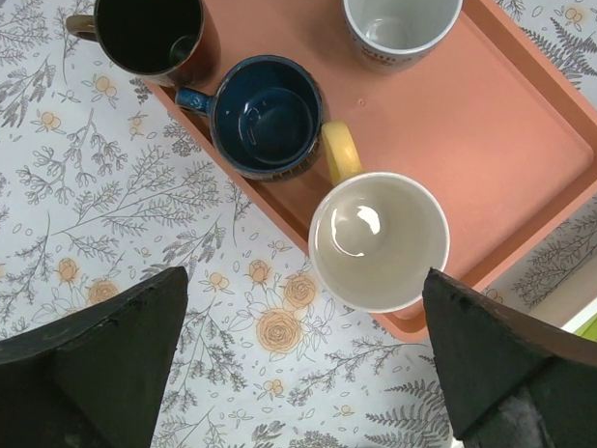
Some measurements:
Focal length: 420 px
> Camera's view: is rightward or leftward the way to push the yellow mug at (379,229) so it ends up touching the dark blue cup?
Leftward
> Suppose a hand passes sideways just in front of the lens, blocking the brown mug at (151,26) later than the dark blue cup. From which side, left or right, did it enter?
Right
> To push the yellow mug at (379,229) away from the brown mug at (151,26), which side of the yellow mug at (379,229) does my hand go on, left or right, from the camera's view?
Left
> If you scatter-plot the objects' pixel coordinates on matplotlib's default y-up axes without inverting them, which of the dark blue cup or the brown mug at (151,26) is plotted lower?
The brown mug
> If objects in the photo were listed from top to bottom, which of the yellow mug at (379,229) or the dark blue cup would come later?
The yellow mug
